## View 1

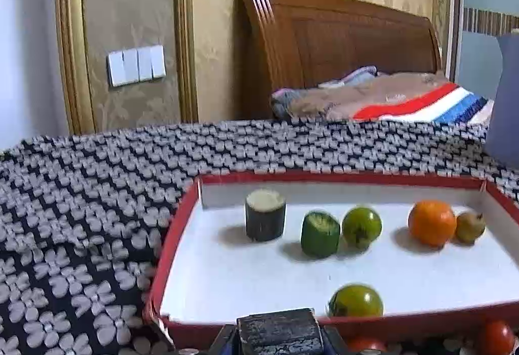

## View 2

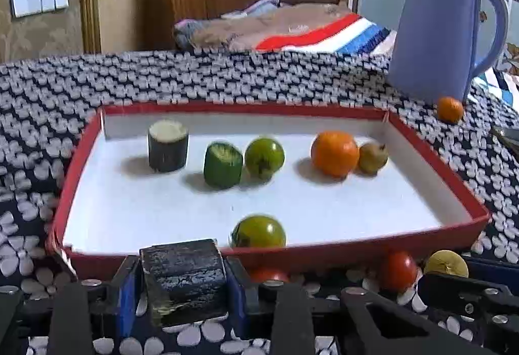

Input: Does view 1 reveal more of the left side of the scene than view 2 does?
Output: yes
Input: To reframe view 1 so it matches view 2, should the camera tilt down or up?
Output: down
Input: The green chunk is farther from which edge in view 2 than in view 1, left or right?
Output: right
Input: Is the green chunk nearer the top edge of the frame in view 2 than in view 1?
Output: yes
